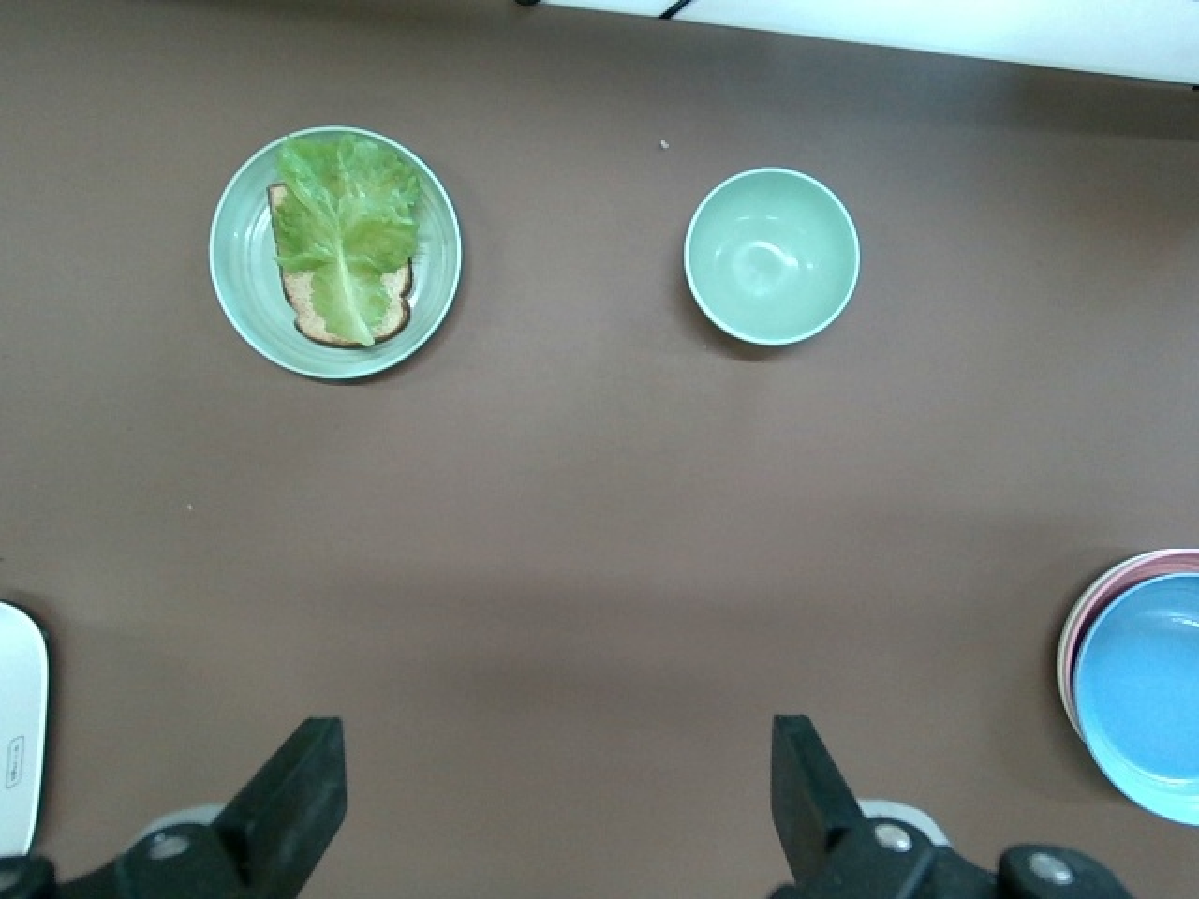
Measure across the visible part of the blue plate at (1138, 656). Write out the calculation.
Physical size ≈ 17.4 cm
Opposite edges: (1136, 587), (1136, 802)
Size in the image = 802 - 587 = 215 px
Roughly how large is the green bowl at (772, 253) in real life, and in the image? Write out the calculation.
Physical size ≈ 13.3 cm
Opposite edges: (771, 169), (771, 343)
Size in the image = 343 - 169 = 174 px
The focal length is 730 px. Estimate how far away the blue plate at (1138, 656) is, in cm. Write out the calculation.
Depth = focal length * physical size / size in the image = 730 * 17.4 / 215 = 59.1 cm
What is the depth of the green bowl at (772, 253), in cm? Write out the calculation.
Depth = focal length * physical size / size in the image = 730 * 13.3 / 174 = 55.8 cm
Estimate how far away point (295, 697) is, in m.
0.605
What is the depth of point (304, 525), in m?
0.601
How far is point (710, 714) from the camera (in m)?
0.610
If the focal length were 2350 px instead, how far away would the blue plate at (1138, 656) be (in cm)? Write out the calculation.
Depth = focal length * physical size / size in the image = 2350 * 17.4 / 215 = 190.2 cm
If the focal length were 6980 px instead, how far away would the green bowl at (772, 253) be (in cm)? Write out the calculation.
Depth = focal length * physical size / size in the image = 6980 * 13.3 / 174 = 533.5 cm
